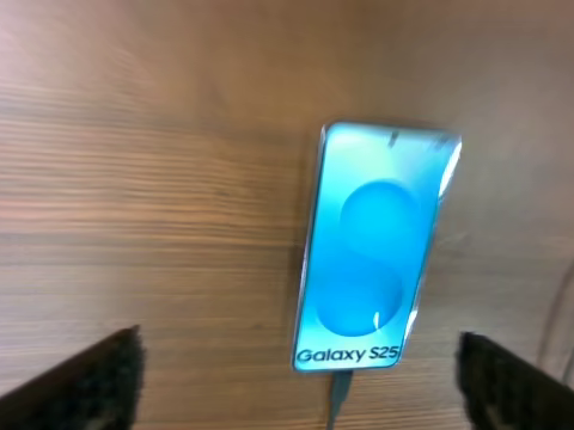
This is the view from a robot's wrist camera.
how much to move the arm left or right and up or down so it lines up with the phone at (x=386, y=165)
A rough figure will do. right: 4 cm, up: 1 cm
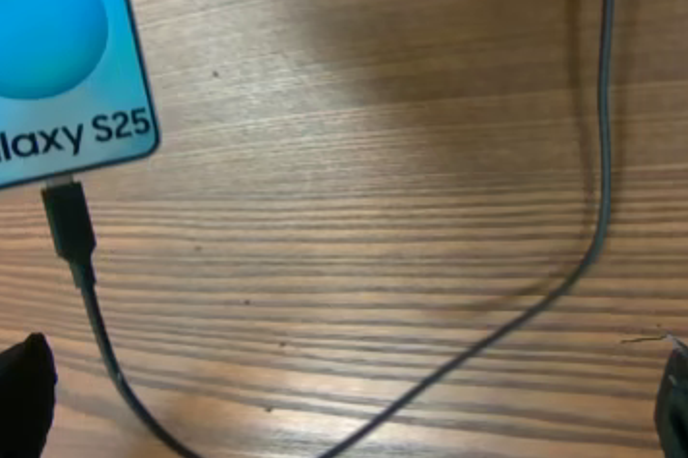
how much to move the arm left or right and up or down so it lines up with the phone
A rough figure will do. left: 10 cm, up: 2 cm
